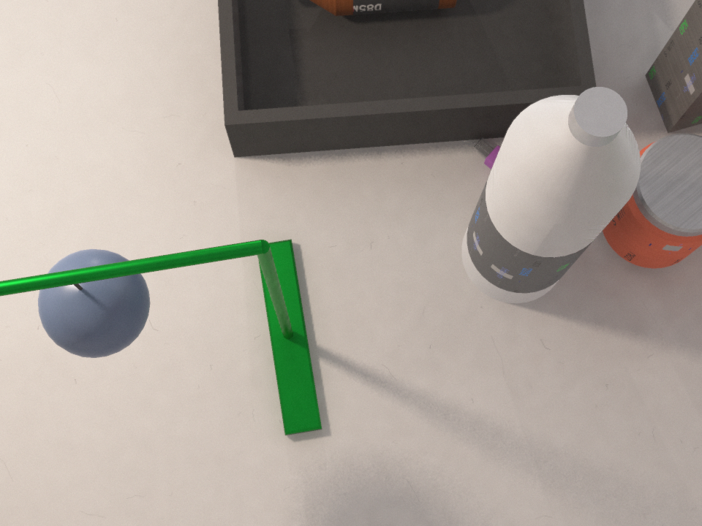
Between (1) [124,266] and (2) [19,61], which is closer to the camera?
(1) [124,266]

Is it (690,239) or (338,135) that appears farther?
(338,135)

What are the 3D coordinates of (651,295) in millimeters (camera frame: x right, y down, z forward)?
(253, 27, 875)

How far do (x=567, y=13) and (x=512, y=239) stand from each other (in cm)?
25.7

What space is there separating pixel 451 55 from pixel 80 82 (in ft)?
1.077

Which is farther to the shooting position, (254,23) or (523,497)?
(254,23)

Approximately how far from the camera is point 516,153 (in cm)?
64.4

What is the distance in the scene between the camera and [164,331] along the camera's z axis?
865 mm

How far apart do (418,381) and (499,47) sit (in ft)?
1.008

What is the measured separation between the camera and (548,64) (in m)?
0.922

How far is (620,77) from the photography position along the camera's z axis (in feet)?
3.027

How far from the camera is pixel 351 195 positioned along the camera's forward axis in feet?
2.937

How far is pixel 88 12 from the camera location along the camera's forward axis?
936 mm

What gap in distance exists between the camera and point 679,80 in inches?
33.71

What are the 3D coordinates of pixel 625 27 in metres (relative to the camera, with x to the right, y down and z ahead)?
(0.246, -0.211, 0.934)

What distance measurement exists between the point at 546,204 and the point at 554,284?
0.738 feet

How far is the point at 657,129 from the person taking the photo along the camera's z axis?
911mm

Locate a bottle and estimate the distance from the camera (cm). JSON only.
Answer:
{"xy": [550, 193], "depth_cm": 63.2}
